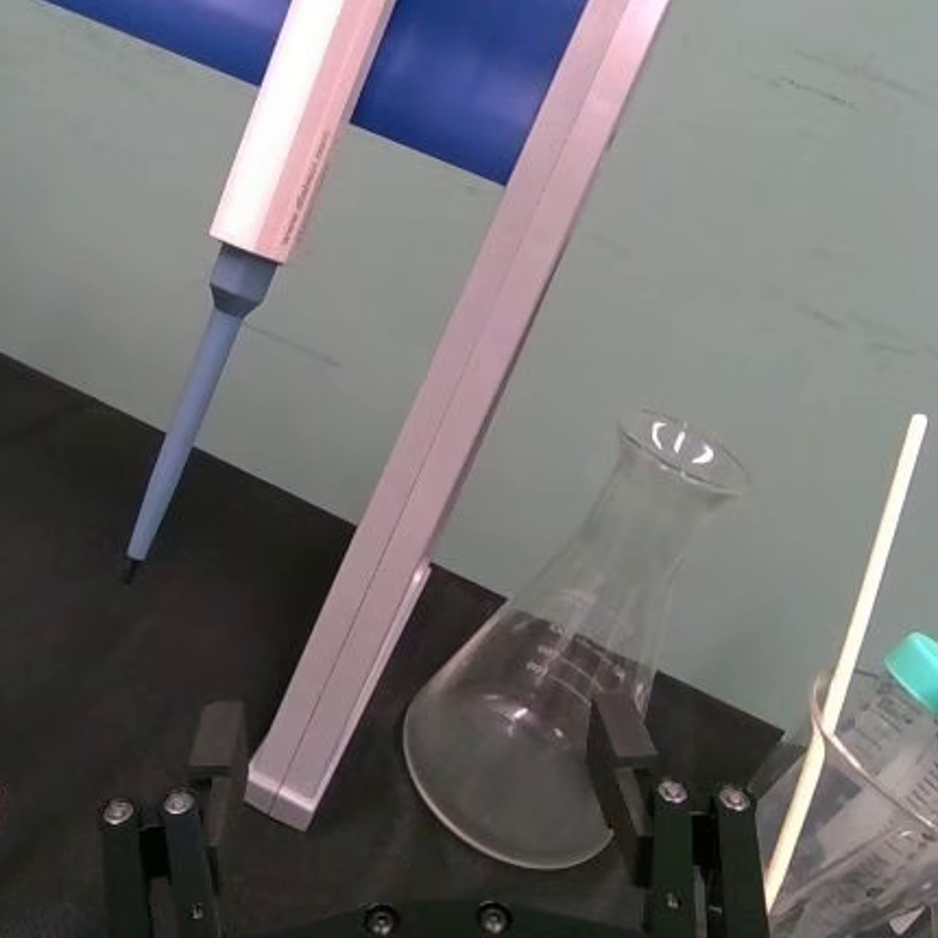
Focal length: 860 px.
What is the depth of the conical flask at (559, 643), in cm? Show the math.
Real size ≈ 15.5 cm
Opposite edges: (480, 847), (649, 414)
Size in pixels = √((649 − 480)² + (847 − 414)²) = 465 px
Distance = focal length × real size ÷ size in pixels = 860 × 15.5 ÷ 465 = 28.7 cm
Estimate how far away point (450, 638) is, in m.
0.390
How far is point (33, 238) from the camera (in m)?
0.773
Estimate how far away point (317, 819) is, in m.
0.281
